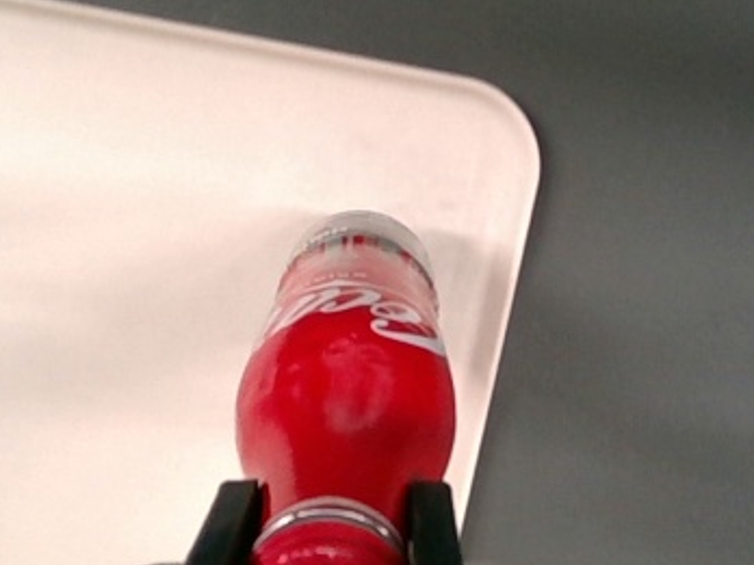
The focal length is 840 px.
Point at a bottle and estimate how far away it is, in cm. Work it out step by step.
Location: (345, 399)
Endpoints: (245, 472), (442, 473)
Apparent size = sqrt((442 - 245)^2 + (473 - 472)^2) = 197 px
Physical size ≈ 3.9 cm
Depth = focal length * physical size / apparent size = 840 * 3.9 / 197 = 16.6 cm
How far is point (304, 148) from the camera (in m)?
0.334
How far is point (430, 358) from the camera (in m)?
0.187
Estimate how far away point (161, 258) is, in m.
0.343
